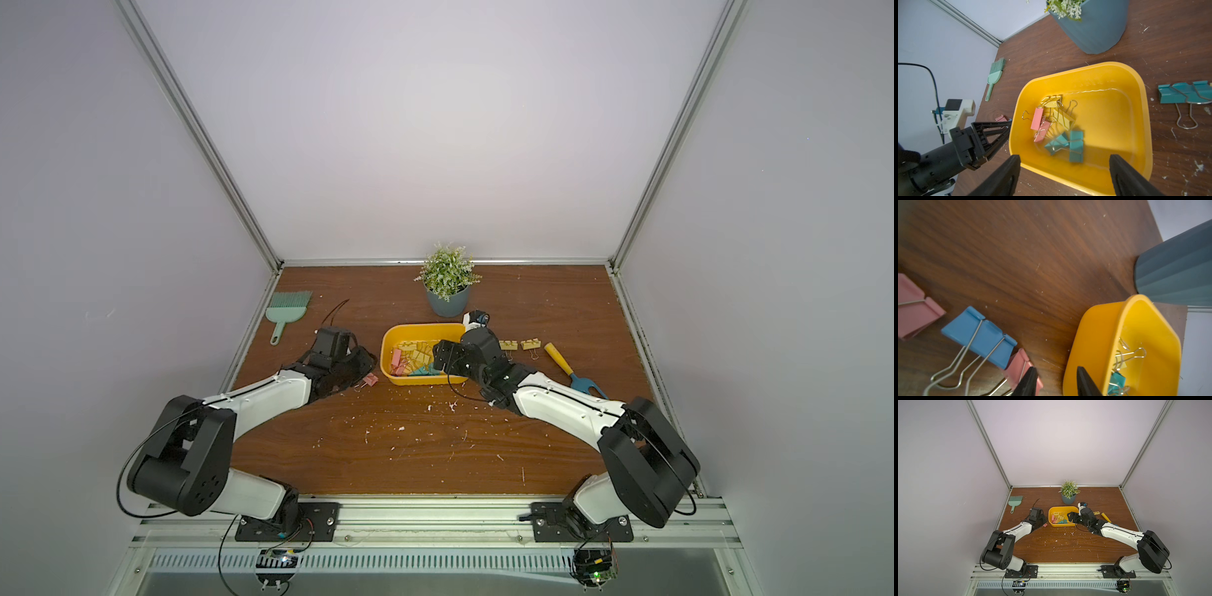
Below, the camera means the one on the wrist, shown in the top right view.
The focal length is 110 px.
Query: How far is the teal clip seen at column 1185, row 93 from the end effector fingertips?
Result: 186 millimetres in a straight line.
